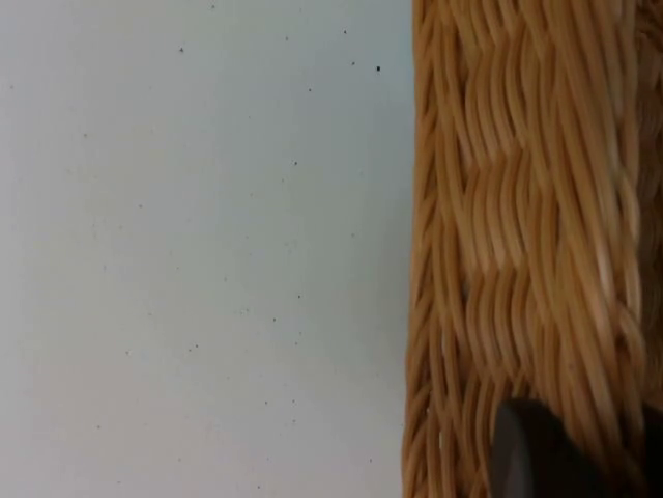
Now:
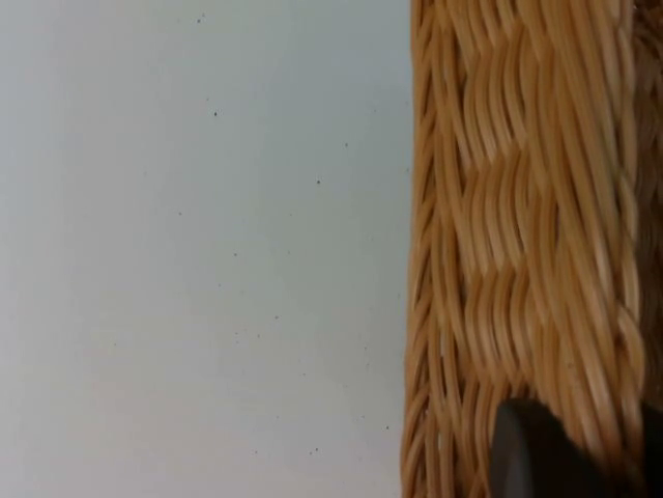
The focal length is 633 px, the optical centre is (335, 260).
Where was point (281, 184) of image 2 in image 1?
[132, 48]
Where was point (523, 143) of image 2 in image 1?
moved
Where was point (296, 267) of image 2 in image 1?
[158, 145]
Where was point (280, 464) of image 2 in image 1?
[152, 359]
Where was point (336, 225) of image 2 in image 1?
[202, 97]
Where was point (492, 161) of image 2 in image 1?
moved
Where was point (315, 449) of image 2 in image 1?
[192, 342]
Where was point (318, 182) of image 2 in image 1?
[178, 46]
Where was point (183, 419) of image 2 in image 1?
[33, 319]
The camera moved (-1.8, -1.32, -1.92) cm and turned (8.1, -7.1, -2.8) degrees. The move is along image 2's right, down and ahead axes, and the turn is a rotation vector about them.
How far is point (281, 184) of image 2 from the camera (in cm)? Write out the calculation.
Same point in image 1: (132, 48)
Lens distortion: small
With the camera's turn undone = (132, 48) rotated by (-8.1, 7.1, 2.8) degrees = (229, 141)
Shift in x = 229 − 281 = -52 px
Pixels from centre = 229 − 335 = -106 px
Depth = (focal length × move right − pixels from centre × move ahead) / shift = (633 × (-1.8) − (-106) × (-1.92)) / (-52) = (-1139.4 − 203.52) / (-52) = -1342.92 / (-52) = 25.8 cm
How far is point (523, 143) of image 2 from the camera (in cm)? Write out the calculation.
Same point in image 1: it moved, so can't triangulate
Estimated depth ≈ 13.4 cm
